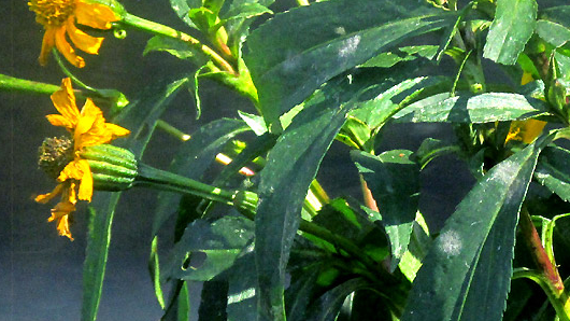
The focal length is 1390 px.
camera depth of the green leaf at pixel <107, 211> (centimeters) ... 36
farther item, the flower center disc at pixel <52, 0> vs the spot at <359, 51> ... flower center disc at pixel <52, 0>
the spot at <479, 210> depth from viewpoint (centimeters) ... 30
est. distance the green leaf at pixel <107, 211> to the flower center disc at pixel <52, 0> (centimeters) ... 6
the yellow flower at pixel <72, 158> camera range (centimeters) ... 33
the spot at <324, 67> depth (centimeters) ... 31
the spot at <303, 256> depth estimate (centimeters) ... 34
